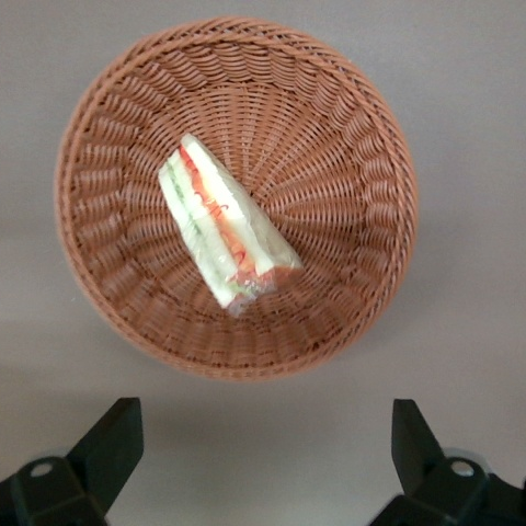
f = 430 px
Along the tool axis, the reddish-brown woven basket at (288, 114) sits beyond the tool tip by 22 cm.
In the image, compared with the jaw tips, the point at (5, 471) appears lower.
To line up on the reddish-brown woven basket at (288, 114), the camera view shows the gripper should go up.
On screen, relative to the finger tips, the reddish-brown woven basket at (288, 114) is higher.
